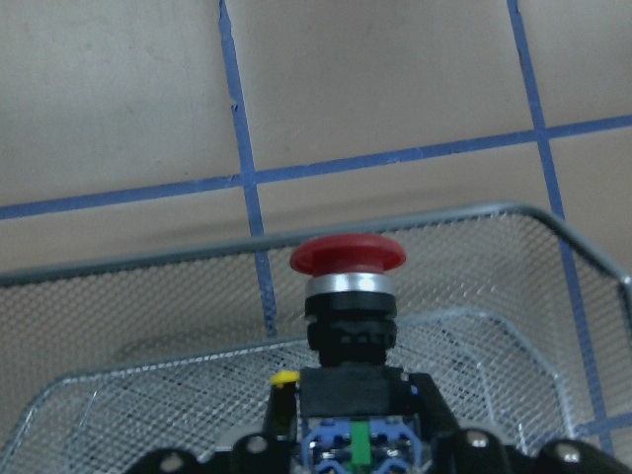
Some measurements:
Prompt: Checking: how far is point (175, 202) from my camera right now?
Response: Approx. 345 millimeters.

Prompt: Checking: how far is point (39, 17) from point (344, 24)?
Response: Approx. 236 millimeters.

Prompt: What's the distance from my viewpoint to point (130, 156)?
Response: Approx. 346 millimeters.

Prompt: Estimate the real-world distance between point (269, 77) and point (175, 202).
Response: Approx. 122 millimeters.

